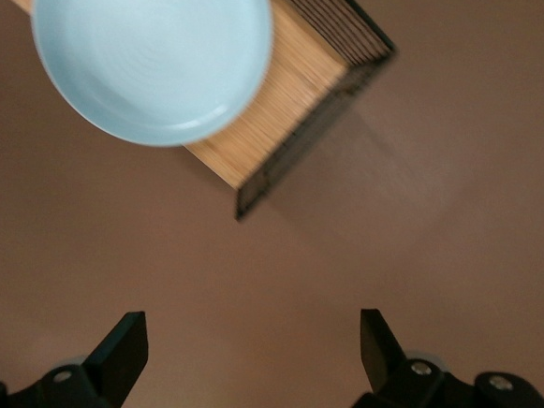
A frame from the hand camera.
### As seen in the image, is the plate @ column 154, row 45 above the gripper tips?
yes

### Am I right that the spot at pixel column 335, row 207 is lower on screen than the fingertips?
no

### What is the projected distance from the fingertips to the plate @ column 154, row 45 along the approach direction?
approximately 6.3 inches

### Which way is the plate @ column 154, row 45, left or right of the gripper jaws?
left

